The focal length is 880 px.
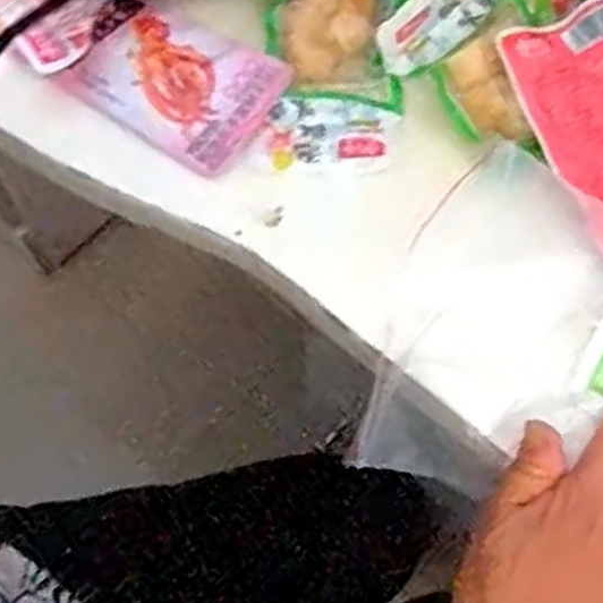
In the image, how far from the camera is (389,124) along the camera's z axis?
0.465 meters

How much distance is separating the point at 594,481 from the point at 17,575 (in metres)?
0.309

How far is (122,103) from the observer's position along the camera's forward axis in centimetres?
46.9

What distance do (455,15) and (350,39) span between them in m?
0.058

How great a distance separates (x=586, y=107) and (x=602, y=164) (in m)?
0.031

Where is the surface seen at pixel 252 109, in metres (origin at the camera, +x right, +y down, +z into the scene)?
(-0.024, -0.100, 0.463)

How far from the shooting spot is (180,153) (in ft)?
1.517

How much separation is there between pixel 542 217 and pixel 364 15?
150mm

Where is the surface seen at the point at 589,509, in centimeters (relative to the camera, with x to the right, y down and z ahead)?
(12.1, 8.7, 35.5)

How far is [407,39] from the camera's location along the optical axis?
0.450 m

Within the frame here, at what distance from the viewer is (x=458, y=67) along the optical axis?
45.2cm

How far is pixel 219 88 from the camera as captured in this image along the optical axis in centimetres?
47.0

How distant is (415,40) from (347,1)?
0.047 m

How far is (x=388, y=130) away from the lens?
46.4 centimetres

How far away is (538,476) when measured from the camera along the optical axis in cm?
36.8

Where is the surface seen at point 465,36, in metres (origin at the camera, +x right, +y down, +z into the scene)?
(0.088, -0.142, 0.460)

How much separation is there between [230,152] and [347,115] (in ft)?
0.213

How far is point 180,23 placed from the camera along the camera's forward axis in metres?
0.498
